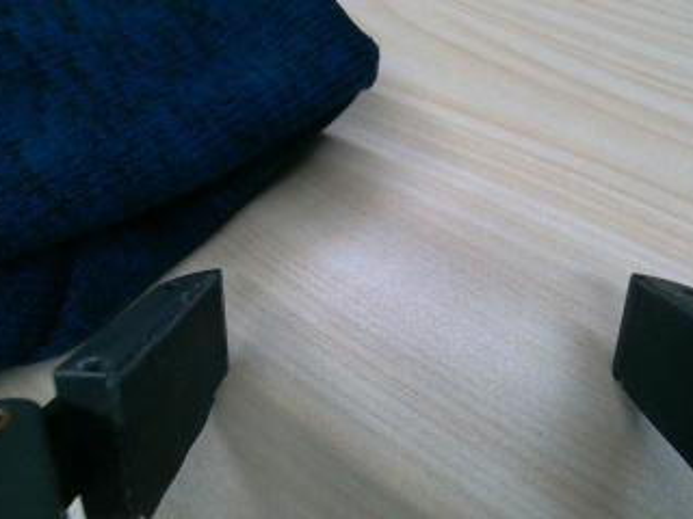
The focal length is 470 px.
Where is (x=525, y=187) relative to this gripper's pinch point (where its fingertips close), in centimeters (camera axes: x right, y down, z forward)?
(3.2, -2.6, 1.1)

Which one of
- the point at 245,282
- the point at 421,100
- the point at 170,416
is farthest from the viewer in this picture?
the point at 421,100

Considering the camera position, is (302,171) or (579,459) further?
(302,171)

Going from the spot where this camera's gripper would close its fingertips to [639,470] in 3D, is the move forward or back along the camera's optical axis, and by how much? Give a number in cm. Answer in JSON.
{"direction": "back", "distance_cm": 2.2}

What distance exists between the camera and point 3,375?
0.11 meters

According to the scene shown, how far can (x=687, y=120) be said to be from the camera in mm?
131

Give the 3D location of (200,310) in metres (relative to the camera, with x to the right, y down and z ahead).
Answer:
(-0.023, 0.008, 0.076)

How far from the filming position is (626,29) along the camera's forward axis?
151 mm

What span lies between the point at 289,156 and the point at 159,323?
70mm

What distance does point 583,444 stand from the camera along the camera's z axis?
93 millimetres

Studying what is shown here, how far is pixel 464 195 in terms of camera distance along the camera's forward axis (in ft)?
0.40

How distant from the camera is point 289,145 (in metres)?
0.13

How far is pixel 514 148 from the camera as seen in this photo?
13.0 centimetres

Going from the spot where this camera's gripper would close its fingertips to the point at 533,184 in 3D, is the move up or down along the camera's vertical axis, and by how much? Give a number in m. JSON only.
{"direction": "up", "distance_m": 0.027}

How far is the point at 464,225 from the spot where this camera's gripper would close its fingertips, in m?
0.02

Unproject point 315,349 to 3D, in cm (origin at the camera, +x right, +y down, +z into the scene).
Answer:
(-0.7, 2.0, 10.6)

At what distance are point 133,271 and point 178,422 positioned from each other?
0.180 feet

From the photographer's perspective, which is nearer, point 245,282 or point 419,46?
point 245,282

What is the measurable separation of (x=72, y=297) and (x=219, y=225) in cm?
3.7

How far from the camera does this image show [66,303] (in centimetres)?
11.1

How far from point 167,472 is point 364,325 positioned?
5.2 cm

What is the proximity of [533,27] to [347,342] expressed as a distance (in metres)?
0.12

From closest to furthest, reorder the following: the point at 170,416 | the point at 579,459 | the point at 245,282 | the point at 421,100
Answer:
the point at 170,416, the point at 579,459, the point at 245,282, the point at 421,100

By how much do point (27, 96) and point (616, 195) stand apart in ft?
0.46

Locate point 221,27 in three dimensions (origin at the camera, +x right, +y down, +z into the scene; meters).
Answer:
(-0.029, -0.055, 0.112)

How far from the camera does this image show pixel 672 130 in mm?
130

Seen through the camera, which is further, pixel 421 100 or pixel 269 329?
pixel 421 100
